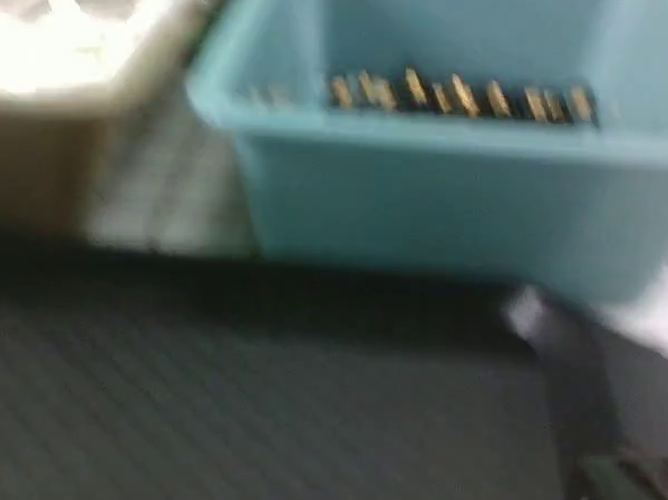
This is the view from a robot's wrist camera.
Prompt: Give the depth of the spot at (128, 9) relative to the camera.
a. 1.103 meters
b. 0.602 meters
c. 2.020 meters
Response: b

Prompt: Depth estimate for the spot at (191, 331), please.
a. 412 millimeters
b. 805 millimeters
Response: a

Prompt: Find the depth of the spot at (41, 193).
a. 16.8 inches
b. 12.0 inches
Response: a

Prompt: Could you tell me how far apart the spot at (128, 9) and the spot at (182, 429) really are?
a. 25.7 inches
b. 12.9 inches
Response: b

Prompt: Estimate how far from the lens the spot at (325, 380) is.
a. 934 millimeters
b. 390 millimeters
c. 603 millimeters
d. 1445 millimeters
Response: b

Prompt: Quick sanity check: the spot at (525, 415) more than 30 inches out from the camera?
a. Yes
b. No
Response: b

